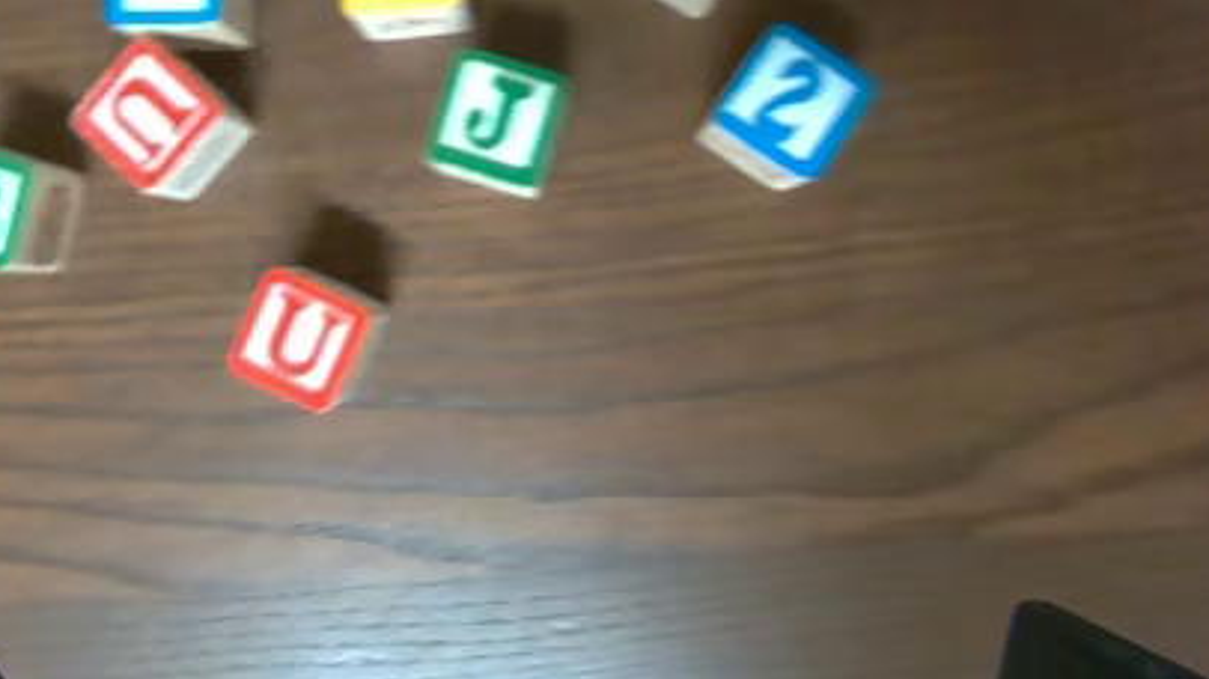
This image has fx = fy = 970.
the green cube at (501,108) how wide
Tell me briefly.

3.0cm or so.

